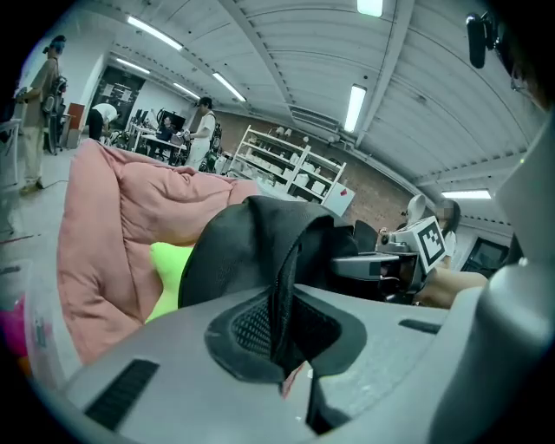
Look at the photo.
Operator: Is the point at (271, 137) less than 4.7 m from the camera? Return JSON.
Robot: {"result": true}
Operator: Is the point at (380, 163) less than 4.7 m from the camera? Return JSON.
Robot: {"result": true}
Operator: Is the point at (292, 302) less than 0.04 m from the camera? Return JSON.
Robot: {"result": false}
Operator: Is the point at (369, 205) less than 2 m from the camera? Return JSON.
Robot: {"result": false}
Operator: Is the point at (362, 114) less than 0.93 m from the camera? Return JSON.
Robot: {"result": false}
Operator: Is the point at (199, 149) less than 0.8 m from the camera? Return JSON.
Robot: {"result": false}
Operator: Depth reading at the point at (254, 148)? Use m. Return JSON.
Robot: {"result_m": 3.57}
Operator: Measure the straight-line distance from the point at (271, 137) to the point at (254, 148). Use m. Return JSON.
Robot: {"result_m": 0.62}
